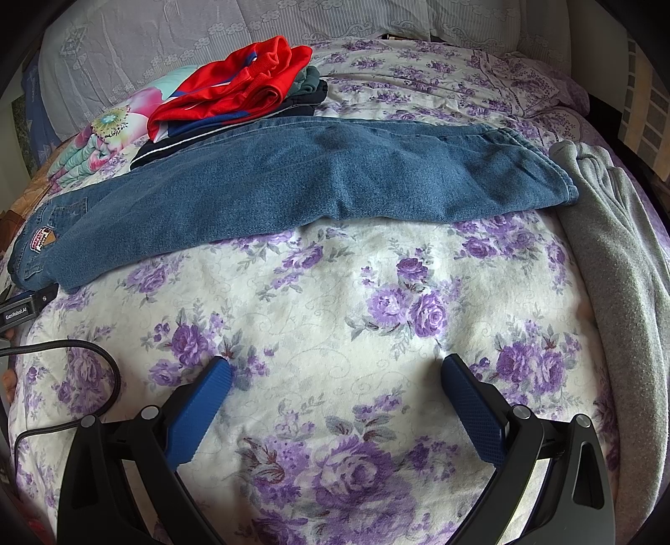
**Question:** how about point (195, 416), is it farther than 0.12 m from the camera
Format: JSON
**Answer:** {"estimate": false}

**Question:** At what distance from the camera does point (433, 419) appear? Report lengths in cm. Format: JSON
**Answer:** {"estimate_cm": 8.7}

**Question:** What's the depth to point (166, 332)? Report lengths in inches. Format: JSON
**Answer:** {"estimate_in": 4.4}

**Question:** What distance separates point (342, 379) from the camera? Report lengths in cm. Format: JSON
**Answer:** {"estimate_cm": 10.0}

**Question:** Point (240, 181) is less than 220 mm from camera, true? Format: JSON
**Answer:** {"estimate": true}

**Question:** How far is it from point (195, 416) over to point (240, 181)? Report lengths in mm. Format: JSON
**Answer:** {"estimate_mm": 144}

